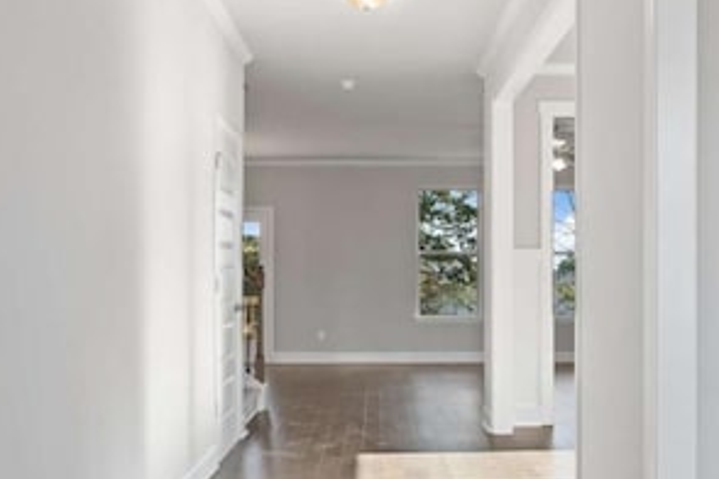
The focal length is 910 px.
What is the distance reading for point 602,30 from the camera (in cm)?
324

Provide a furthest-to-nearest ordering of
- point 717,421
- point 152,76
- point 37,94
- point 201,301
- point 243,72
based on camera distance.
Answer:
point 243,72
point 201,301
point 152,76
point 717,421
point 37,94

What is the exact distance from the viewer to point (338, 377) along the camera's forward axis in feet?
32.0

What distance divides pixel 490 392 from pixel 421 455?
1.15 m

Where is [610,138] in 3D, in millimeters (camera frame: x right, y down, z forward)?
(861, -344, 3138)

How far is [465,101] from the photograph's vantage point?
779 centimetres

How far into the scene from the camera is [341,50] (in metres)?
6.06

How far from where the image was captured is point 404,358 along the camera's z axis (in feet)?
37.9

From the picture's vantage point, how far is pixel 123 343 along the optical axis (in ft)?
10.6

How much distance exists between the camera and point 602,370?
3159 millimetres

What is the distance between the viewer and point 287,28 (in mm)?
5525

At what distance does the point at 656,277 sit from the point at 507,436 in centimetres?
372

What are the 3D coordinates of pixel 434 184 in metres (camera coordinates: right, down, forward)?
(0.95, -0.68, 11.66)

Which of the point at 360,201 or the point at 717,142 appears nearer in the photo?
the point at 717,142

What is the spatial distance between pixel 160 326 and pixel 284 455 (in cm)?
187

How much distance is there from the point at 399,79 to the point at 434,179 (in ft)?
15.6

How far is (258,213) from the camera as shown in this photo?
11541mm

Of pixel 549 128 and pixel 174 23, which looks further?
pixel 549 128

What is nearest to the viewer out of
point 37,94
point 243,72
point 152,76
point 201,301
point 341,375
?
point 37,94

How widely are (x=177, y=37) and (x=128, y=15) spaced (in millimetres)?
793

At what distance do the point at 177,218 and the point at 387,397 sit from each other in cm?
434

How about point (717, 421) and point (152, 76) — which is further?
point (152, 76)

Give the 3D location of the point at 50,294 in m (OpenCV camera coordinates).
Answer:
(-0.85, 0.15, 2.51)
